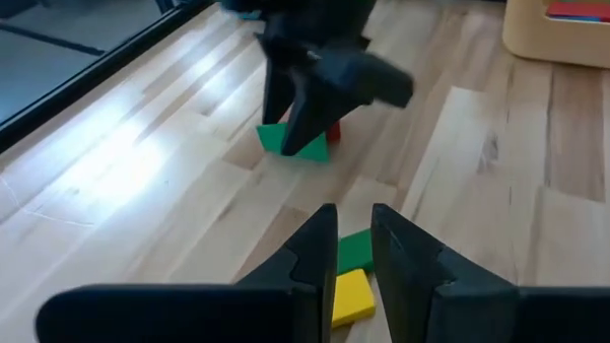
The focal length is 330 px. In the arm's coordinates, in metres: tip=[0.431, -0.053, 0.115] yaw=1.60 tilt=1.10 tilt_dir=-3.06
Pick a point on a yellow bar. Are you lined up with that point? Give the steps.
Yellow bar: pixel (350, 294)
Going straight down, the gripper lands at: (365, 331)
Gap right in the picture ≈ -0.008 m
Gap up in the picture ≈ 0.017 m
Picture right, in the arm's axes = (cos(yaw), sin(yaw)) = (cos(1.60), sin(1.60)) = (-0.029, 1.000)
Picture up, in the arm's axes = (-sin(yaw), cos(yaw)) = (-1.000, -0.029)
Move = gap right × picture right + gap up × picture up = -0.008 × (-0.029, 1.000) + 0.017 × (-1.000, -0.029) = (-0.017, -0.008) m
New position = tip + move = (0.431, -0.053) + (-0.017, -0.008) = (0.414, -0.061) m
Distance to move = √((-0.017)² + (-0.008)²) = 0.019 m
Lined up (within 0.02 m)? 0.019 < 0.02, so yes
